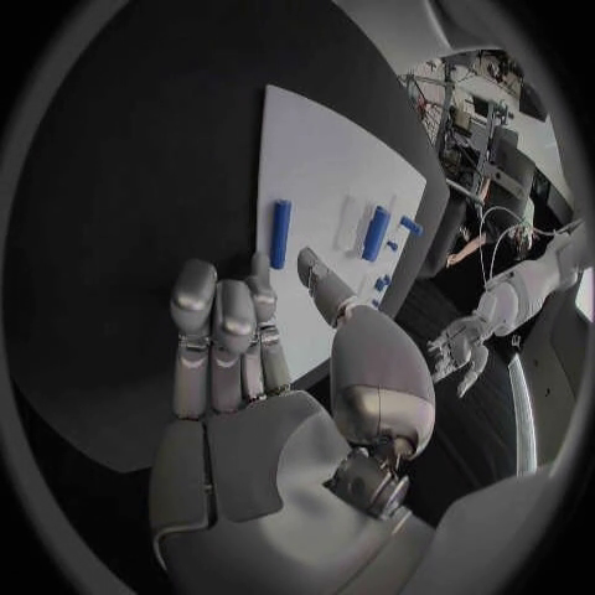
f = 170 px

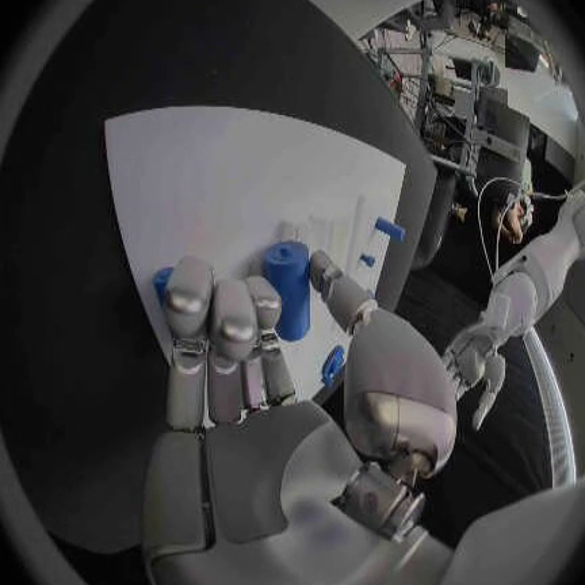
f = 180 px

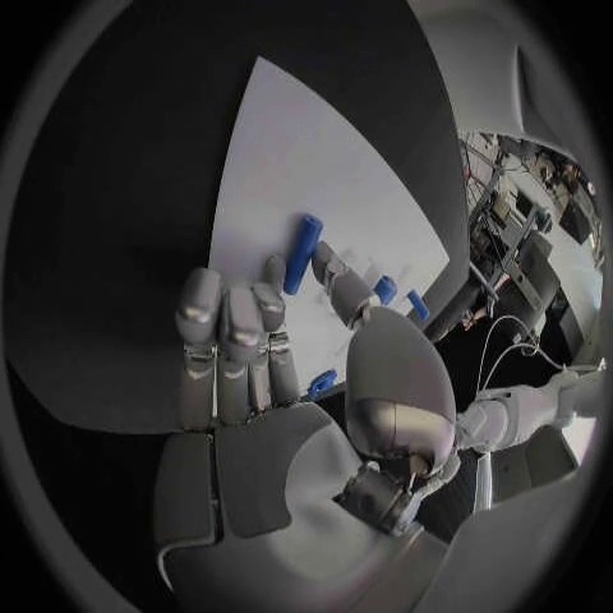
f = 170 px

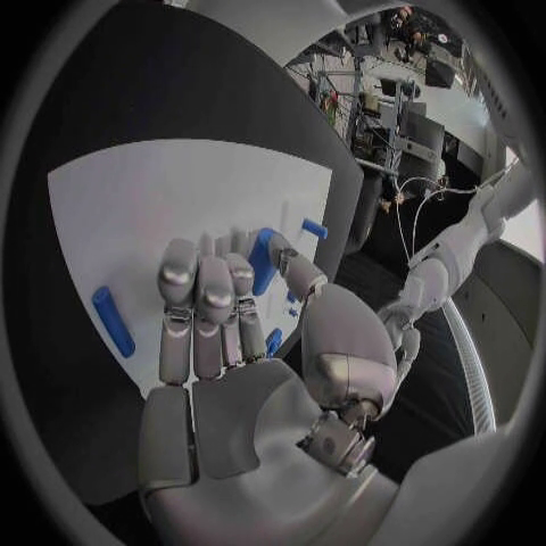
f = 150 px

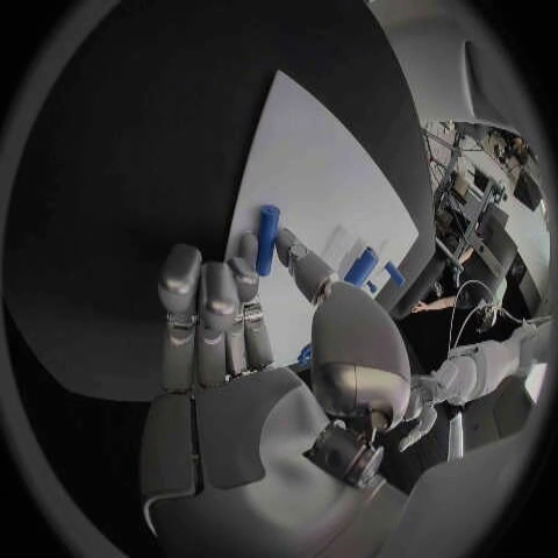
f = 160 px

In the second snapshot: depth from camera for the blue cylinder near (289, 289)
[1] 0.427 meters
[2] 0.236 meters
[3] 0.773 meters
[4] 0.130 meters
[4]
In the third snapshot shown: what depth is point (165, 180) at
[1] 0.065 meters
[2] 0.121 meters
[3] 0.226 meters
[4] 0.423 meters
[1]
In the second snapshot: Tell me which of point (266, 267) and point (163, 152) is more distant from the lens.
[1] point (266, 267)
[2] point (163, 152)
[1]
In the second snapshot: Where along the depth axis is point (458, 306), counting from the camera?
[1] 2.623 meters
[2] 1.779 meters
[2]
